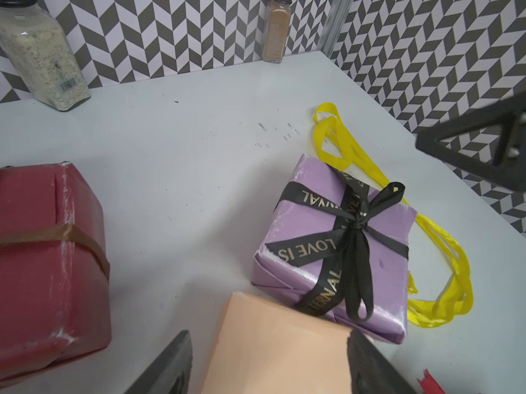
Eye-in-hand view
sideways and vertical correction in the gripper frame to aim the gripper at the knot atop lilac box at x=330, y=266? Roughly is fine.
7 centimetres to the right / 4 centimetres down.
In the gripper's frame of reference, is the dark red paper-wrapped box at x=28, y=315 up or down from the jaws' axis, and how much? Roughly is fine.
2 centimetres down.
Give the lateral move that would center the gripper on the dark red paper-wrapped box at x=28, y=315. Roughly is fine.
13 centimetres to the left.
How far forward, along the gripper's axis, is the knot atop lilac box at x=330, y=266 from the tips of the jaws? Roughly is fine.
9 centimetres.
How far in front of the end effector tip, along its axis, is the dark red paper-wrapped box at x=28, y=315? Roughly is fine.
3 centimetres.
